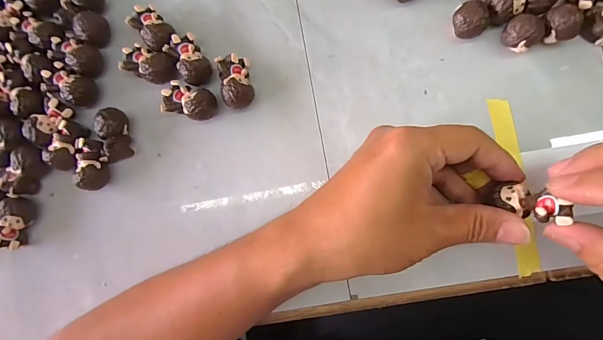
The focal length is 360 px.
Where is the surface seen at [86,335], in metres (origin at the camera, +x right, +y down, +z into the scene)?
(-0.135, 0.104, 0.225)

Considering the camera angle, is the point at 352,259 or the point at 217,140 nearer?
the point at 352,259

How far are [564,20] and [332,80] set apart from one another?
0.163 m

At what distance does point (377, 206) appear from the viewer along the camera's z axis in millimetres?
193

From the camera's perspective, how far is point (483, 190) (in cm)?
23.9

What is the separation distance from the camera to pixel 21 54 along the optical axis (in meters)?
0.286

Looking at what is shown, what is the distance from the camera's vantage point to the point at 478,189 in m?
0.240

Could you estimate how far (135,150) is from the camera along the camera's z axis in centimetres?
29.1

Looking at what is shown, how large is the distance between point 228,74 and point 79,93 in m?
0.118

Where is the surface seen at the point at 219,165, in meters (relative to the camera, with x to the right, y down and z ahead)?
(-0.065, -0.004, 0.284)

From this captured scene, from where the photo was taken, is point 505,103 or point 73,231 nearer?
point 505,103

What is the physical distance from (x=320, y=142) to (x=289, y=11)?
4.36 inches

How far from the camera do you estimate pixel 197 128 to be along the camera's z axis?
28.4 centimetres

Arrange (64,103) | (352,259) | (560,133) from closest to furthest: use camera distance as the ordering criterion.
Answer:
(352,259) < (560,133) < (64,103)

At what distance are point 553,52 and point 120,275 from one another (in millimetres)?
376

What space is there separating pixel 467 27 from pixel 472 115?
0.063 metres

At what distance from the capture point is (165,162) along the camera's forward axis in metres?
0.289

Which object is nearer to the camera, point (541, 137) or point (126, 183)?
point (541, 137)

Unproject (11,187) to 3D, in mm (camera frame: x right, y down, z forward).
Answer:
(-227, 14, 280)

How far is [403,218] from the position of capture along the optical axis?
0.194 meters

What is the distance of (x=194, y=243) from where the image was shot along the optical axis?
286 millimetres

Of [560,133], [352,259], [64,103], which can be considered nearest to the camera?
[352,259]

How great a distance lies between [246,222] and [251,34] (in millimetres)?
152
